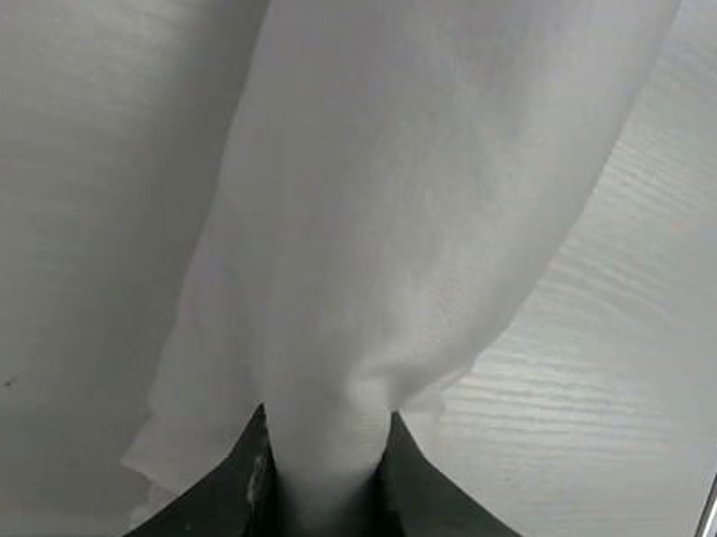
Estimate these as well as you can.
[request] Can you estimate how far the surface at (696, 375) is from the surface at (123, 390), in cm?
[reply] Estimated: 23.1 centimeters.
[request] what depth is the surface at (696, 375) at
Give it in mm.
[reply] The camera is 290 millimeters from the surface at (696, 375).
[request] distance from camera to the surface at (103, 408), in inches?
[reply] Maybe 6.6 inches.
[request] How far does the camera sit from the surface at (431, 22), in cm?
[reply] Roughly 13.1 centimeters.
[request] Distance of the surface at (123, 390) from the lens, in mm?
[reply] 170 millimeters from the camera.
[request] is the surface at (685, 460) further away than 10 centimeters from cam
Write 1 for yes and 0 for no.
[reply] 1
